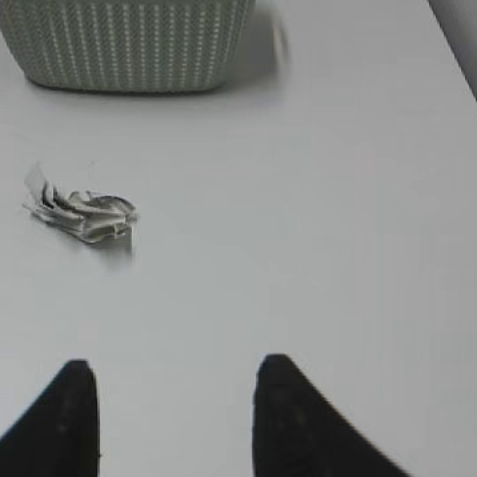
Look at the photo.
pointing at the basket at column 96, row 35: required horizontal and vertical move
Give it in meters. Digits only. Use signs: + is right and down.
Answer: -0.052, -0.034
Quick check: fingertips to the basket at column 96, row 35, along the approach axis, how far? Give it in meters. Digits only.
Answer: 0.402
